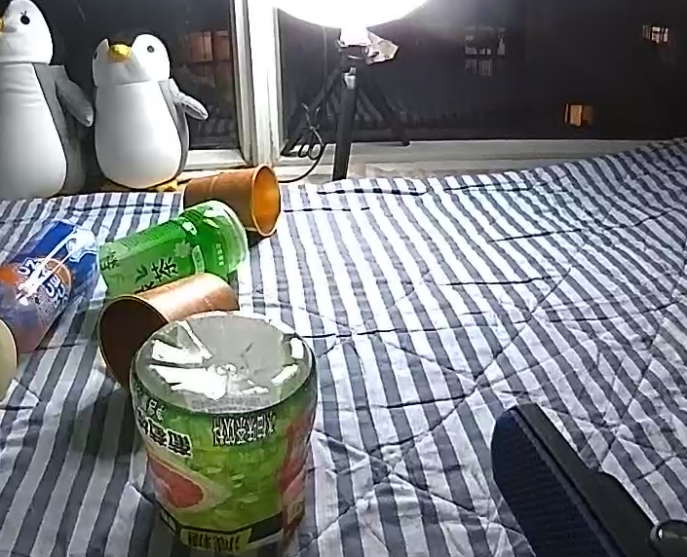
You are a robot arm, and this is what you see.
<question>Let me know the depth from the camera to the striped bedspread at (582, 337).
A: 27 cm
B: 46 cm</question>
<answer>B</answer>
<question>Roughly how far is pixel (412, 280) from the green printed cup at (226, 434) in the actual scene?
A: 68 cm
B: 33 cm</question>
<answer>B</answer>
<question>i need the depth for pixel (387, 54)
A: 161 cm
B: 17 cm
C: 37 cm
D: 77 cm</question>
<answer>D</answer>
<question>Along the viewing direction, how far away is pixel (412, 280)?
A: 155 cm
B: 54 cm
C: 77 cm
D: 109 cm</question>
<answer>B</answer>
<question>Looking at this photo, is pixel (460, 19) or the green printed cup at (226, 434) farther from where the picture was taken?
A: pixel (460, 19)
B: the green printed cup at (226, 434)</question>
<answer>A</answer>
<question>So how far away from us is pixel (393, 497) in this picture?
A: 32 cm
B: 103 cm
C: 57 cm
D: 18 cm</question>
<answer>A</answer>
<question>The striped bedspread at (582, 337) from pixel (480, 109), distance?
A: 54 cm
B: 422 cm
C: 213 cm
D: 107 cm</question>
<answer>A</answer>
